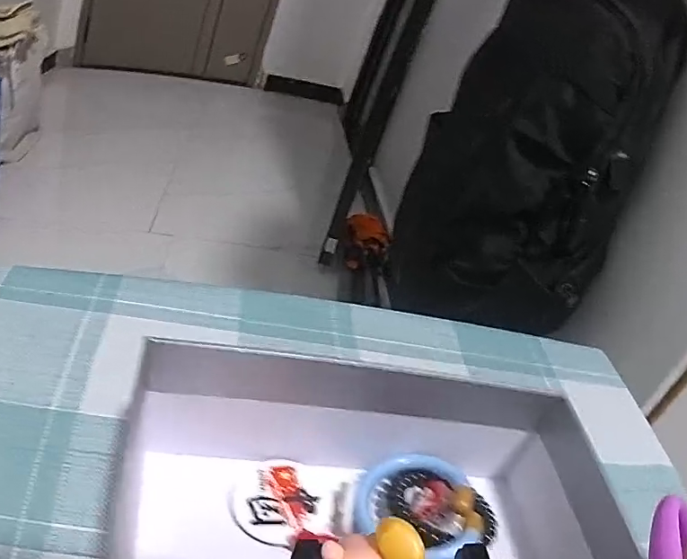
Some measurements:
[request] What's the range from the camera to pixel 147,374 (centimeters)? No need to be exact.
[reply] That's 19 centimeters.
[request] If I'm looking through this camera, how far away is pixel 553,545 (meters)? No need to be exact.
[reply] It's roughly 0.21 meters from the lens.
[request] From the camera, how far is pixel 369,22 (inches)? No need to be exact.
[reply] Somewhere near 88 inches.
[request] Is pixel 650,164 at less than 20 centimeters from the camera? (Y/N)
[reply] N
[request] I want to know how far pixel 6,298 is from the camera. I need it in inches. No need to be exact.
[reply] Roughly 11 inches from the viewpoint.
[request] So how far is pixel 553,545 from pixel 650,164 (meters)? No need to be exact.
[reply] My estimate is 0.43 meters.
